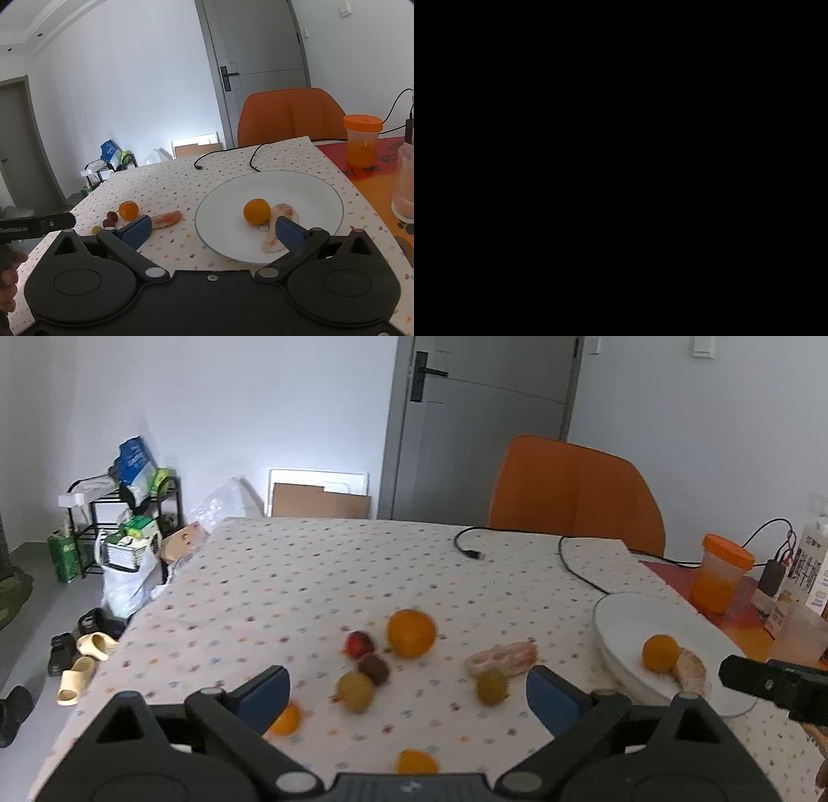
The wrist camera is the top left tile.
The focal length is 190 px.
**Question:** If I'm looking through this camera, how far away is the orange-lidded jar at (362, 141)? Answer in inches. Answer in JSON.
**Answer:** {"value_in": 12.6}

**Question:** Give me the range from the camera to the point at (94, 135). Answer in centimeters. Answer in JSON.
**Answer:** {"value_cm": 191.0}

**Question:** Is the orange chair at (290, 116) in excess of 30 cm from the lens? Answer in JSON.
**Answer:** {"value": true}

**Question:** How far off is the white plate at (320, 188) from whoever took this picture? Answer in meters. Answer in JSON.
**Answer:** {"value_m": 0.265}

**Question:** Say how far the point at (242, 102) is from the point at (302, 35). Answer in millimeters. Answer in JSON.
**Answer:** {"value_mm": 874}

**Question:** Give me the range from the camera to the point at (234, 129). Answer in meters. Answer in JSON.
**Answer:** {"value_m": 1.739}

